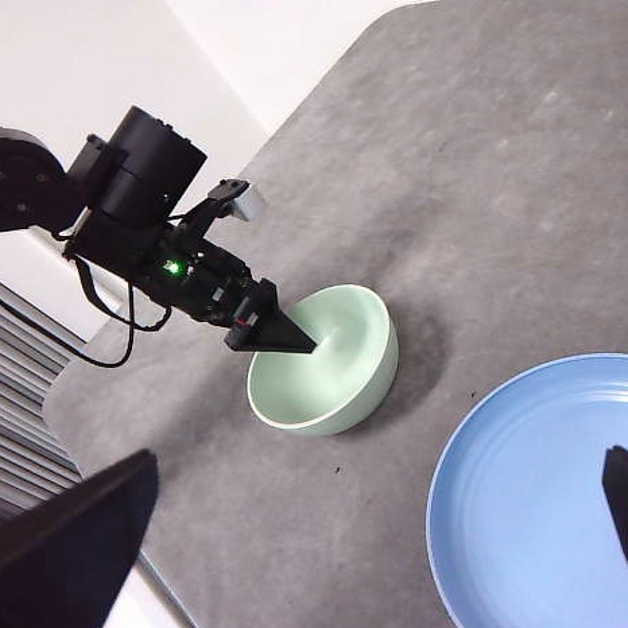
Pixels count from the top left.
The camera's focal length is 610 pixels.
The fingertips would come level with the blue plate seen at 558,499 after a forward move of 8.0 inches.
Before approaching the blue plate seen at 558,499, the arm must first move 4.3 inches to the right and 6.4 inches down.
